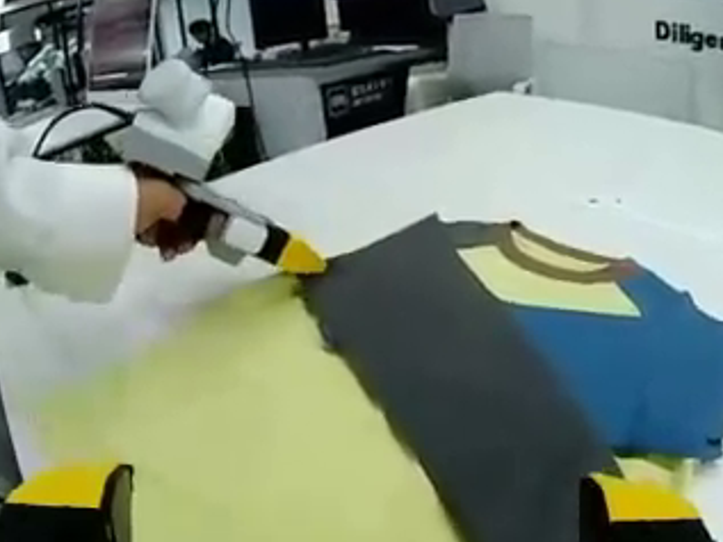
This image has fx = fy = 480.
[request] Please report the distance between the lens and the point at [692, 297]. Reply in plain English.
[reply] The distance from the camera to the point at [692, 297] comes out to 329 millimeters.
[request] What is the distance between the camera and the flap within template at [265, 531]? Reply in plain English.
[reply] The flap within template at [265, 531] sits 208 millimeters from the camera.
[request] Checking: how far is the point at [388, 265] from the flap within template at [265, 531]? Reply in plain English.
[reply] The point at [388, 265] and the flap within template at [265, 531] are 247 millimeters apart.
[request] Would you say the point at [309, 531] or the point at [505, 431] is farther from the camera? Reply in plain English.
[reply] In this photo, of the point at [309, 531] and the point at [505, 431], the more distant one is the point at [505, 431].
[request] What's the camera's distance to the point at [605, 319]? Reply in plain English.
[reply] The point at [605, 319] sits 318 millimeters from the camera.
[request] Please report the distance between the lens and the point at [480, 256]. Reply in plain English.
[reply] The image puts the point at [480, 256] at a depth of 417 millimeters.
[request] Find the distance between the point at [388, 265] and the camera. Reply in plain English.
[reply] In camera coordinates, the point at [388, 265] has a depth of 405 millimeters.
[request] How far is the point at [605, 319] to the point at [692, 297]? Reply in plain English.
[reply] A straight line from the point at [605, 319] to the point at [692, 297] would be 96 millimeters long.
